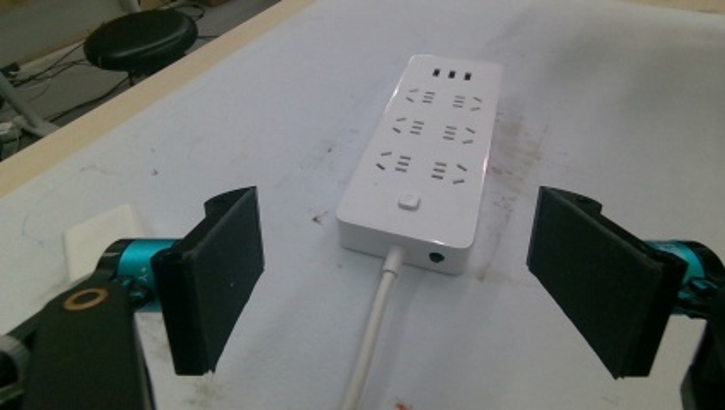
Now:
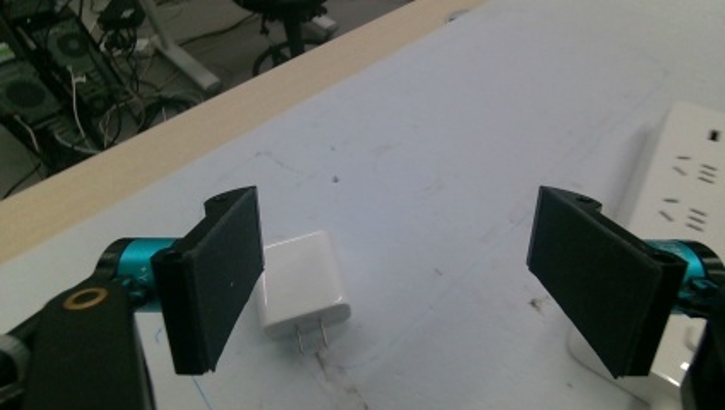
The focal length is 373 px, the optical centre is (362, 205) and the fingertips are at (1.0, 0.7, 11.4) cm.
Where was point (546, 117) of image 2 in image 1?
[333, 88]
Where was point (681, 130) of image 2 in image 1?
[415, 72]
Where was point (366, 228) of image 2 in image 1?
[181, 201]
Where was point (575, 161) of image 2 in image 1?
[352, 115]
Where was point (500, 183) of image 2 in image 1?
[293, 143]
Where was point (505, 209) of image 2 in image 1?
[296, 160]
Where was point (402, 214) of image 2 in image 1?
[212, 184]
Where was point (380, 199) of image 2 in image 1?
[193, 177]
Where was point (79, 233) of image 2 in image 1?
out of view
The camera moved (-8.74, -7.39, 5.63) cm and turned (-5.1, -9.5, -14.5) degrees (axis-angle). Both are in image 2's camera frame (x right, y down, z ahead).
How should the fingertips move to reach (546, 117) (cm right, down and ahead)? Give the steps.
Match in image 1: (333, 88)
Lens distortion: small
Without the rotation = (333, 88) rotated by (5.1, 9.5, 14.5) degrees = (430, 54)
Disparity in x = 430 − 546 = -116 px
Pixels from centre = 430 − 362 = 68 px
Depth = (focal length × move right − pixels from centre × move ahead) ÷ disparity = (373 × (-8.74) − 68 × 5.63) ÷ (-116) = (-3260.02 − 382.84) ÷ (-116) = -3642.86 ÷ (-116) = 31.4 cm
Right of the camera = (x − centre x) × depth ÷ focal length = (546 − 362) × 31.4 ÷ 373 = 15.5 cm
Down from the camera = (y − centre y) × depth ÷ focal length = (117 − 205) × 31.4 ÷ 373 = -7.4 cm
Offset = (right, down, depth) − fingertips = (15.5, -7.4, 31.4) − (1.0, 0.7, 11.4) = (14.5, -8.1, 20.0) cm
Would the fingertips close on that exact spot? no
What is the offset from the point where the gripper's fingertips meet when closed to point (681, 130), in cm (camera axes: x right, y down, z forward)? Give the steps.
Match in image 1: (415, 72)
Lens distortion: small
Without the rotation = (415, 72) rotated by (5.1, 9.5, 14.5) degrees = (522, 54)
Disparity in x = 522 − 681 = -159 px
Pixels from centre = 522 − 362 = 160 px
Depth = (focal length × move right − pixels from centre × move ahead) ÷ disparity = (373 × (-8.74) − 160 × 5.63) ÷ (-159) = (-3260.02 − 900.8) ÷ (-159) = -4160.82 ÷ (-159) = 26.2 cm
Right of the camera ≈ 22.7 cm
Down from the camera ≈ -5.3 cm
Offset = (right, down, depth) − fingertips = (22.7, -5.3, 26.2) − (1.0, 0.7, 11.4) = (21.7, -6.0, 14.8) cm
Would the fingertips close on that exact spot? no
